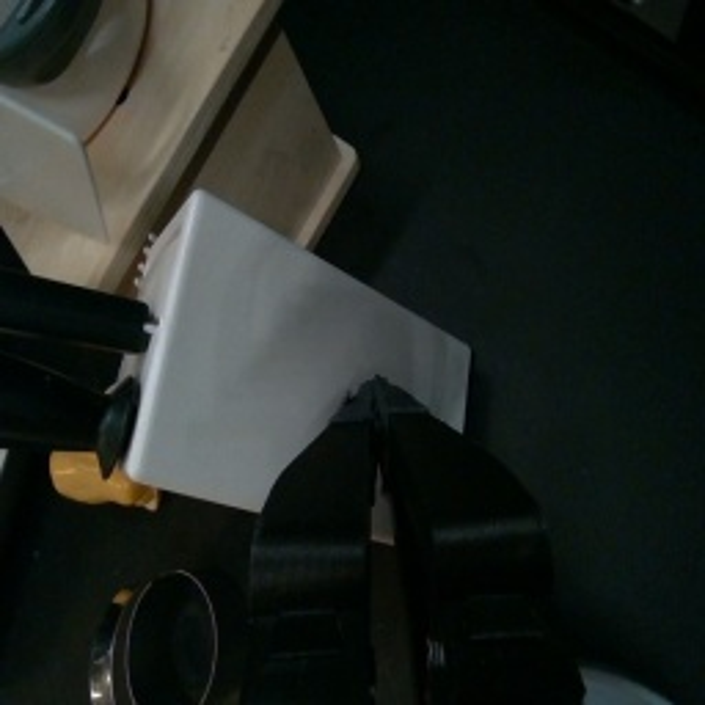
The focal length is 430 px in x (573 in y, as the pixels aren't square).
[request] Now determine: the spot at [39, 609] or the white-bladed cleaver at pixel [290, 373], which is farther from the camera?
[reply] spot at [39, 609]
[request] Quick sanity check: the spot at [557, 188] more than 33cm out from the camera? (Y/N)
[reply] N
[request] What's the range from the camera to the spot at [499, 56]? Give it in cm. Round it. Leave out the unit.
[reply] 26
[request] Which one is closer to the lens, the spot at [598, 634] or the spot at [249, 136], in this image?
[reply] spot at [598, 634]
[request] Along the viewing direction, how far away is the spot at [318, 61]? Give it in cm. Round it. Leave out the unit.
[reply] 31
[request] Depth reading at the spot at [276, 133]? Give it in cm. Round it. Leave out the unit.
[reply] 22
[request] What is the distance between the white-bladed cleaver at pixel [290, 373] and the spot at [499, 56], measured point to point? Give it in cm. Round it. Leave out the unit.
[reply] 21
